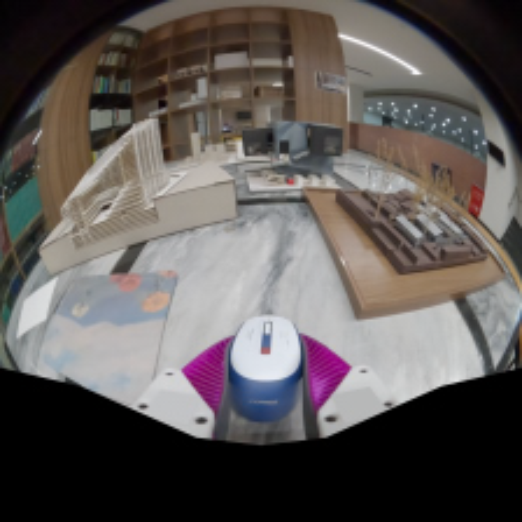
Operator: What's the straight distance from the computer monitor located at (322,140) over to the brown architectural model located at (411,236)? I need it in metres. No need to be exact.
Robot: 0.36 meters
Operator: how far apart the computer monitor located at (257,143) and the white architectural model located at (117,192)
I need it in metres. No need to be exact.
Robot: 0.45 meters
